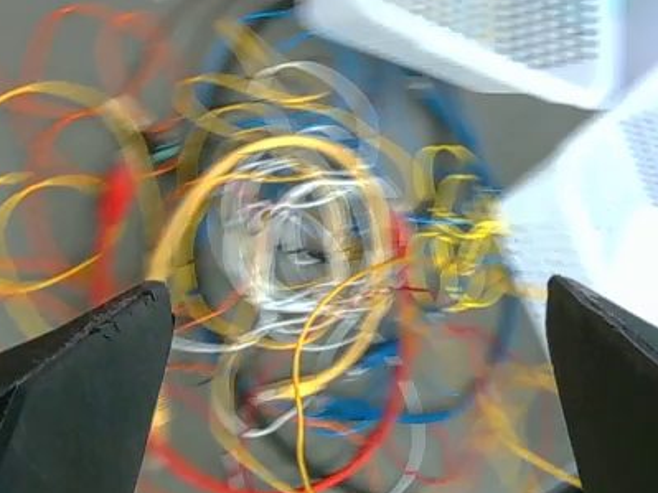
Under 7.6 inches from the camera, point (206, 356)? Return a boolean.
false
Point (609, 32) and point (206, 356): distance, in inches? No need to be exact.
approx. 15 inches
Point (35, 424) and point (269, 98): which of them is farther from the lens?
point (269, 98)
